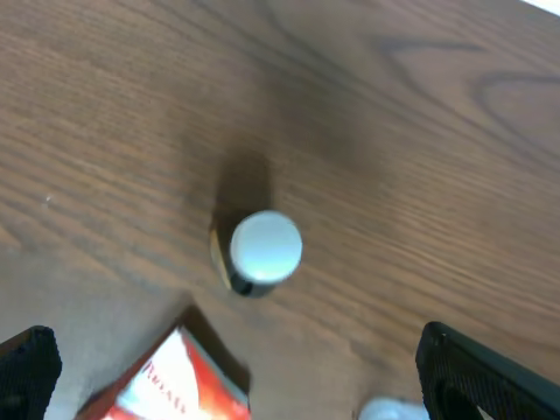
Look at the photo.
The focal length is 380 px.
Q: What's the distance from the claw tips to the white-capped bottle near column 264, row 247?
(A) 7.2 cm
(B) 3.5 cm
(C) 0.8 cm
(D) 1.7 cm
A: (A) 7.2 cm
